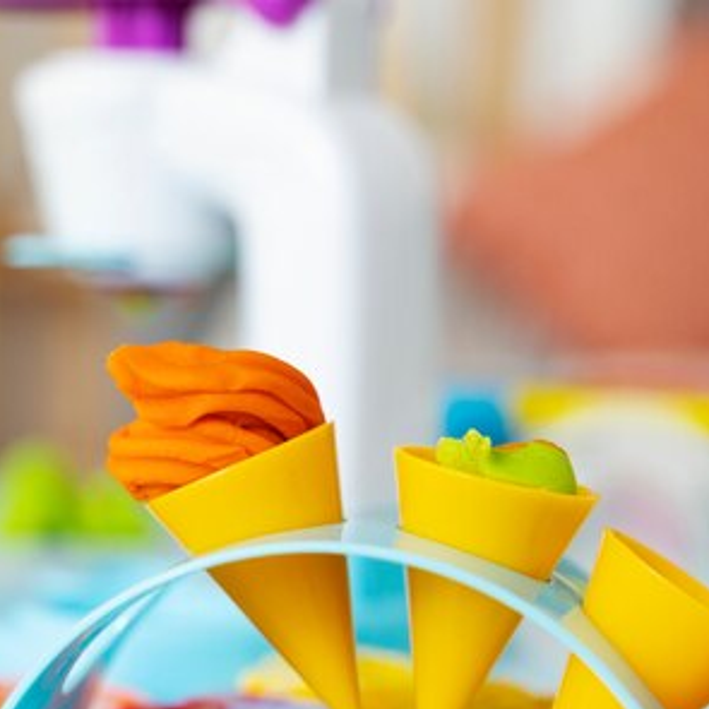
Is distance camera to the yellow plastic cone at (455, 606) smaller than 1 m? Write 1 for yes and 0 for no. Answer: 1
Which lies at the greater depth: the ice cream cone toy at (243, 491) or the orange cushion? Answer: the orange cushion
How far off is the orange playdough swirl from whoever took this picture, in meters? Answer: 0.67 m
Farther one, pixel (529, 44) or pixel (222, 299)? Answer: pixel (529, 44)
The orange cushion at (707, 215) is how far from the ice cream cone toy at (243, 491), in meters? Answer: 1.54 m
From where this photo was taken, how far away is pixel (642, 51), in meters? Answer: 2.34 m
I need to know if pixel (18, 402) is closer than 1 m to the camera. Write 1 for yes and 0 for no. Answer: 0
